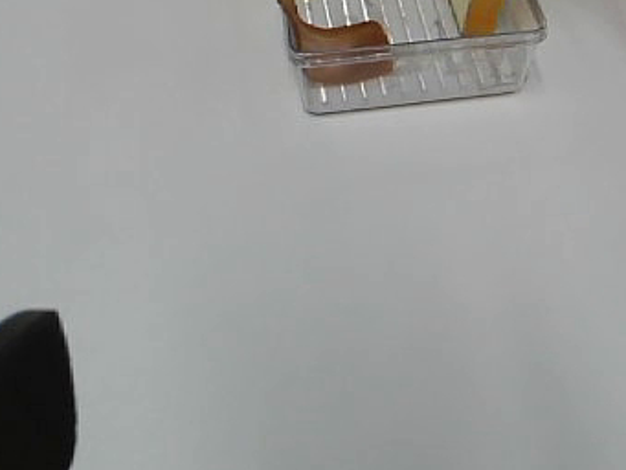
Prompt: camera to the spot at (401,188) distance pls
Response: 451 mm

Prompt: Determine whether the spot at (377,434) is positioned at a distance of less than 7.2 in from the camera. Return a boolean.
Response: False

